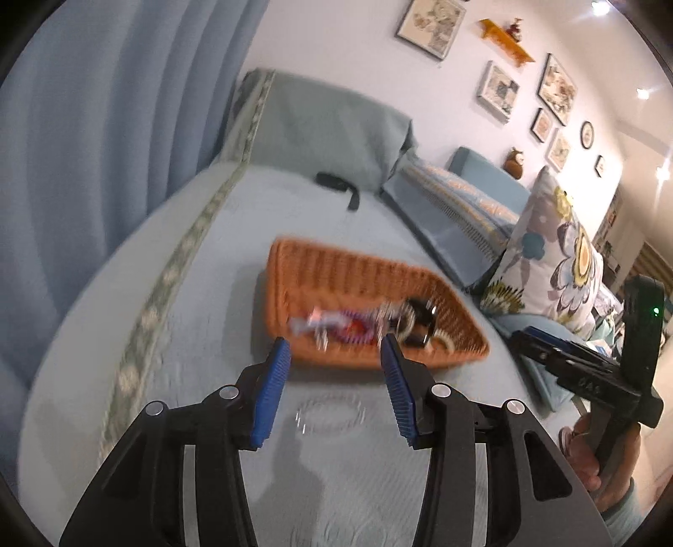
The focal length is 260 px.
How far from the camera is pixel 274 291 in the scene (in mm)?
254

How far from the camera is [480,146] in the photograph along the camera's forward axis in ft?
4.23

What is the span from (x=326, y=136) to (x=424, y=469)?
1.15 metres

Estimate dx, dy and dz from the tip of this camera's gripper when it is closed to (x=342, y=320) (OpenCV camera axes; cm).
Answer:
(0.7, 1.5, 17.3)

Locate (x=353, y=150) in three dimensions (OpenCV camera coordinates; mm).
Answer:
(77, -570, 1050)

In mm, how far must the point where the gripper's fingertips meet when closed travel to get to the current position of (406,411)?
63

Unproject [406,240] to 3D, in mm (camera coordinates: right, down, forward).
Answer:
(209, -114, 756)

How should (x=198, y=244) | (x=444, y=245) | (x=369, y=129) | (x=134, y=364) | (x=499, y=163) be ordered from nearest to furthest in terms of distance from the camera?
(x=134, y=364) → (x=198, y=244) → (x=444, y=245) → (x=369, y=129) → (x=499, y=163)

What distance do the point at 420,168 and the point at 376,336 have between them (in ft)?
3.08

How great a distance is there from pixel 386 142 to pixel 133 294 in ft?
3.77

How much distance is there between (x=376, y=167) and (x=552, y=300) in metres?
0.91

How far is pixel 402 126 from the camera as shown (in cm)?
107.0

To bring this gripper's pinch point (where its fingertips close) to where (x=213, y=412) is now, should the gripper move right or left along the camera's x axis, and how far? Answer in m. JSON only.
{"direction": "left", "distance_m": 0.037}

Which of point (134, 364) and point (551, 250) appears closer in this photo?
point (134, 364)

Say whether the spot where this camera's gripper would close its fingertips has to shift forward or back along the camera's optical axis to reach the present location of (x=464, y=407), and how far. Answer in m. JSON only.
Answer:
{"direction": "back", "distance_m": 0.065}

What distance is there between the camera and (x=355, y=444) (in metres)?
0.21

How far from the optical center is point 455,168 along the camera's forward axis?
1301 millimetres

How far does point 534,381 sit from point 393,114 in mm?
1190

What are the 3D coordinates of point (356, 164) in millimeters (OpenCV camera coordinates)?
(90, -511, 1075)

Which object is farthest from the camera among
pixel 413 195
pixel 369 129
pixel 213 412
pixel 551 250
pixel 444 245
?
pixel 369 129

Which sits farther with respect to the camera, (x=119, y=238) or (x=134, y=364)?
(x=119, y=238)

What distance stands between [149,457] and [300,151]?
3.705 ft

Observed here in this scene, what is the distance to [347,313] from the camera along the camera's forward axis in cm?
32.3

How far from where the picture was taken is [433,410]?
0.228 ft

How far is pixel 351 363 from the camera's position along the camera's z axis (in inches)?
8.63

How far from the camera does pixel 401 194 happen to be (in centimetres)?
101.7
